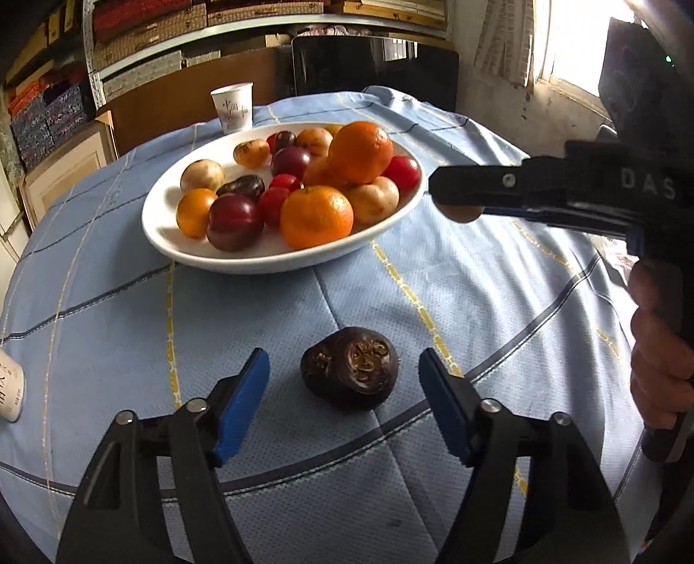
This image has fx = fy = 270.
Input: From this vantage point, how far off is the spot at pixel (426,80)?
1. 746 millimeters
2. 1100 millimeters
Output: 2
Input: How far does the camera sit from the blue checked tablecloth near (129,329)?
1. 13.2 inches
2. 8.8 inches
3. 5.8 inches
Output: 3
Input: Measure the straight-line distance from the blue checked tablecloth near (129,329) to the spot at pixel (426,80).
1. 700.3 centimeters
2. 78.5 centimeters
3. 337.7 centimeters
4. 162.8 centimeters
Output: 4
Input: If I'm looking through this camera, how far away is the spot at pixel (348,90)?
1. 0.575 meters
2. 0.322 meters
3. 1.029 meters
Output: 3
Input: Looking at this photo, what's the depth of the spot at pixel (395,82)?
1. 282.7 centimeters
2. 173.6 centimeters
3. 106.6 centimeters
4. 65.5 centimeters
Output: 3
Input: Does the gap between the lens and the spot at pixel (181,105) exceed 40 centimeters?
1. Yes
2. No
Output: 1
